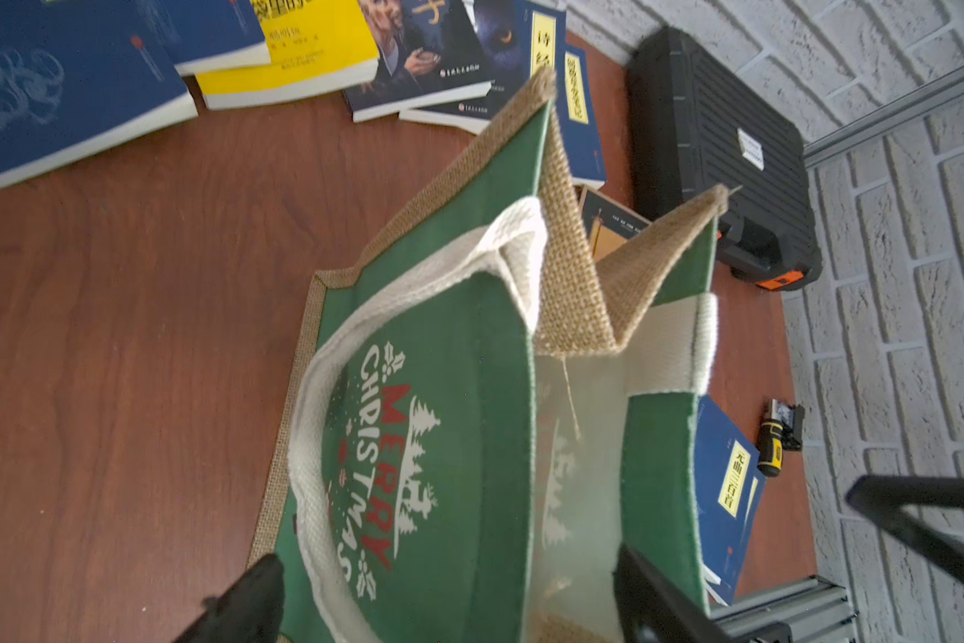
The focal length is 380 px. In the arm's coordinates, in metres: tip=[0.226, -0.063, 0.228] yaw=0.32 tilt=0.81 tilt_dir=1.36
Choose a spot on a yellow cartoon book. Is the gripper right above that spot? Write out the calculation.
Yellow cartoon book: pixel (323, 50)
Going straight down, the gripper lands at: (392, 518)
Gap right in the picture ≈ -0.023 m
Gap up in the picture ≈ 0.309 m
Picture right, in the arm's axes = (cos(yaw), sin(yaw)) = (cos(0.32), sin(0.32)) = (0.949, 0.315)
Picture up, in the arm's axes = (-sin(yaw), cos(yaw)) = (-0.315, 0.949)
Move = gap right * picture right + gap up * picture up = -0.023 * (0.949, 0.315) + 0.309 * (-0.315, 0.949) = (-0.119, 0.286) m
Goal = tip + move = (0.226, -0.063) + (-0.119, 0.286) = (0.107, 0.223) m
Distance to move = sqrt((-0.119)^2 + 0.286^2) = 0.310 m
Lined up (within 0.02 m)? 0.310 >= 0.02, so no
